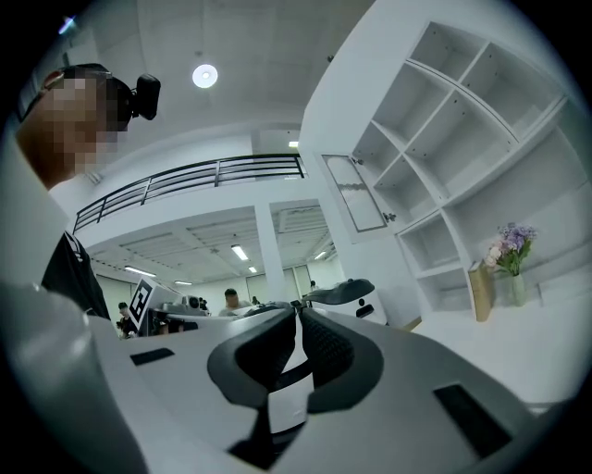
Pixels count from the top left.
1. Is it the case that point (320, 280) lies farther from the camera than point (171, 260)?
Yep.
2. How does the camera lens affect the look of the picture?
It gives a wide fisheye view with curved lines and dark corners.
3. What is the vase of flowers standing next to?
A tan, book-like object
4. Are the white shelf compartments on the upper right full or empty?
Empty
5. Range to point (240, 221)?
2.73 m.
